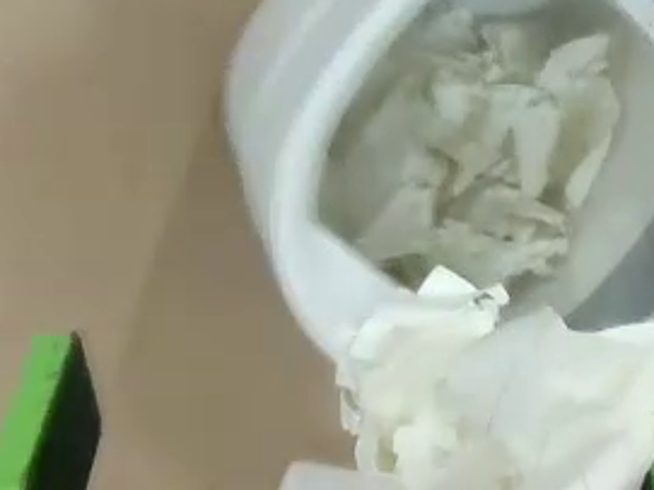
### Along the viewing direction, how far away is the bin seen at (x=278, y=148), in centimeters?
18.9 cm

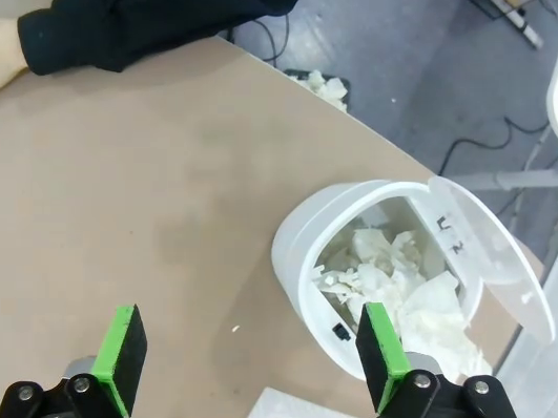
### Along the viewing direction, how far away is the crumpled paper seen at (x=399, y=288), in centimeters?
26.3 cm

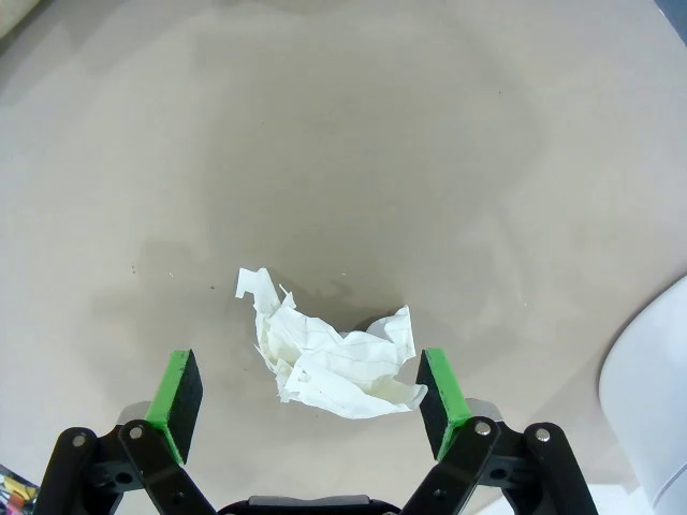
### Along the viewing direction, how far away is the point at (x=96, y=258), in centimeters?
14.9 cm

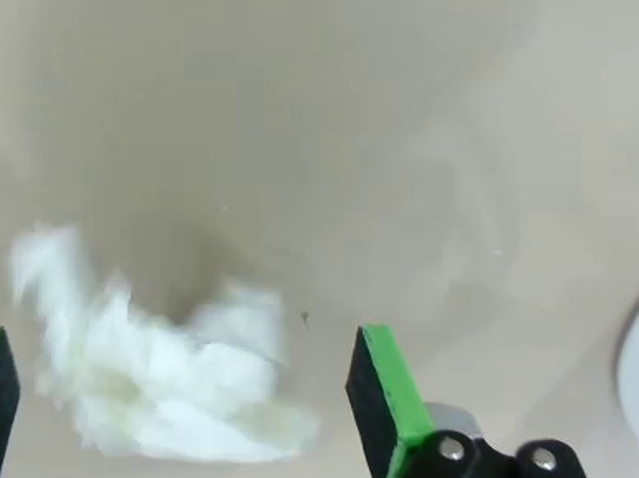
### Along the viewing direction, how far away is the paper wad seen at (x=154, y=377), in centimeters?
14.4 cm

